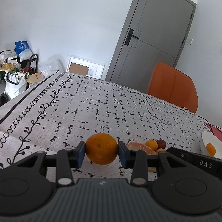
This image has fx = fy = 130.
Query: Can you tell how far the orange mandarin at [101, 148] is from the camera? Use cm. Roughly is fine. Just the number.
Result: 13
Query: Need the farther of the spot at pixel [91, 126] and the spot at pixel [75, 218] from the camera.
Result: spot at pixel [91, 126]
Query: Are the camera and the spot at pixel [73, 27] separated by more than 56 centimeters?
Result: yes
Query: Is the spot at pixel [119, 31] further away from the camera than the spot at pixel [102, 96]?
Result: yes
